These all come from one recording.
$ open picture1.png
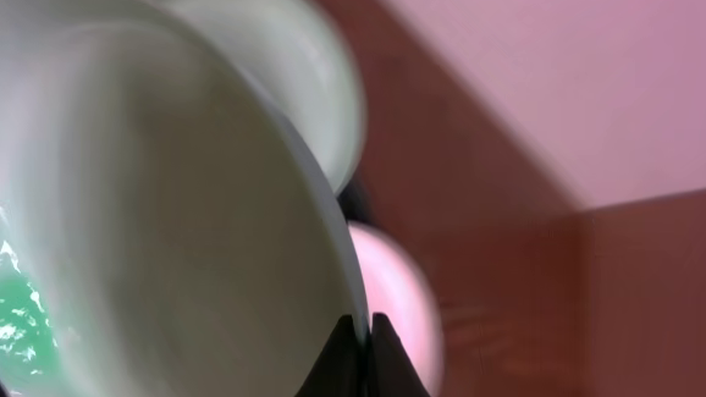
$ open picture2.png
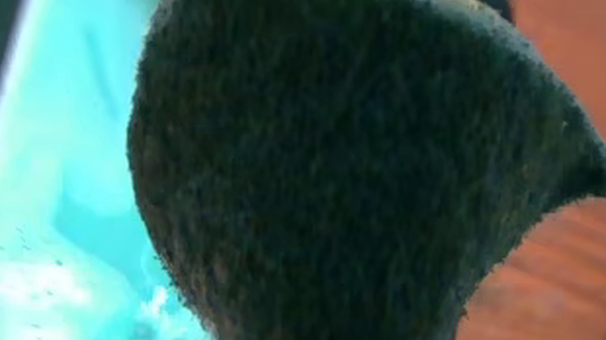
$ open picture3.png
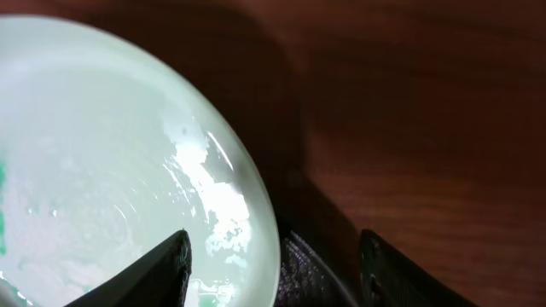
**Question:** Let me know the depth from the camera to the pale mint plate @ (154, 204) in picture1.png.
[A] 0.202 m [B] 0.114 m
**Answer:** B

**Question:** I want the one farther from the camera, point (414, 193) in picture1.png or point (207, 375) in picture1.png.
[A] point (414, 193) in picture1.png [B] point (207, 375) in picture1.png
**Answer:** A

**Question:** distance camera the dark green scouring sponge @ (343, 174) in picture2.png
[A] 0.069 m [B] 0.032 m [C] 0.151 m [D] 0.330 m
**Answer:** A

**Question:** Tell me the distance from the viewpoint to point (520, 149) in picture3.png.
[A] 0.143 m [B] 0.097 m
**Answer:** A

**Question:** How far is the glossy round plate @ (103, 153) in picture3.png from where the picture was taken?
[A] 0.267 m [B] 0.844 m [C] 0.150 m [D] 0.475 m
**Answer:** C

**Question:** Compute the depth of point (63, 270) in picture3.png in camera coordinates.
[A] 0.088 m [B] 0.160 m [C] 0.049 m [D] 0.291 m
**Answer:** B

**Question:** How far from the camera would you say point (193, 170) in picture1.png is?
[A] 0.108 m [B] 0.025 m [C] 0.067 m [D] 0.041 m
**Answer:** A

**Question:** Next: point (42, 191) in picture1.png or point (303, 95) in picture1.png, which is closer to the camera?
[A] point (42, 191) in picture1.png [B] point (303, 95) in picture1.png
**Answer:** A

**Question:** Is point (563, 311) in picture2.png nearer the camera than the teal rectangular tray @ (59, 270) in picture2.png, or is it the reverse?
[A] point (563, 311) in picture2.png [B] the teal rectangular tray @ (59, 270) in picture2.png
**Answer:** B

